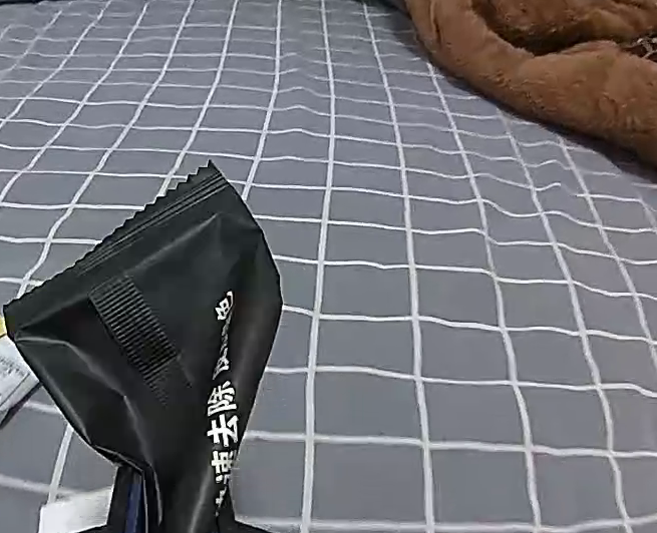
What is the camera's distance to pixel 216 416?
0.350 ft

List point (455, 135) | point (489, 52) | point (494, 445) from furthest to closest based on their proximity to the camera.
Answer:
1. point (489, 52)
2. point (455, 135)
3. point (494, 445)

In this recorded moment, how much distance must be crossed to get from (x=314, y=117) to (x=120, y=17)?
0.997 ft

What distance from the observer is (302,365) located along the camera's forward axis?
0.904ft

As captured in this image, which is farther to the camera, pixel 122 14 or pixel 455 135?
pixel 122 14

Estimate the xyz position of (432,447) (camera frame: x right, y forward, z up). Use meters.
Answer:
(0.046, 0.252, -0.074)

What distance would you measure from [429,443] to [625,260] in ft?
0.709

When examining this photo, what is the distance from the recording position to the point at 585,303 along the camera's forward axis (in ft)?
1.110

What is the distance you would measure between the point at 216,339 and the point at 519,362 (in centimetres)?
21.6

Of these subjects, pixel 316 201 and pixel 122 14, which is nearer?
pixel 316 201

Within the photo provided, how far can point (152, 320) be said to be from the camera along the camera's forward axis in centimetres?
12.0

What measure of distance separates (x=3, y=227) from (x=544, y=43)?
1.598 ft

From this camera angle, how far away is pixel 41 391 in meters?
0.243

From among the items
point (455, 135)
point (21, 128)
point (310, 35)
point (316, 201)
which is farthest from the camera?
point (310, 35)

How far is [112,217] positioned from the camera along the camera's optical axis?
34.1 cm

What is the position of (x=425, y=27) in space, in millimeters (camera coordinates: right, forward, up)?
(106, 583, 237)

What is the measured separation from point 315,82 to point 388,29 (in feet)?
0.597

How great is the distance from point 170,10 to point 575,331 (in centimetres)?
54.4

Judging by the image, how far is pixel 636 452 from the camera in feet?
0.877

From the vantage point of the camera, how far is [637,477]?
0.257 m

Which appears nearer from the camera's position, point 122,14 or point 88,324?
point 88,324

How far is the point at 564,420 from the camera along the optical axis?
0.899 feet

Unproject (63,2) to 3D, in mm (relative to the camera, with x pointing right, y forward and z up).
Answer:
(-299, 654, 331)
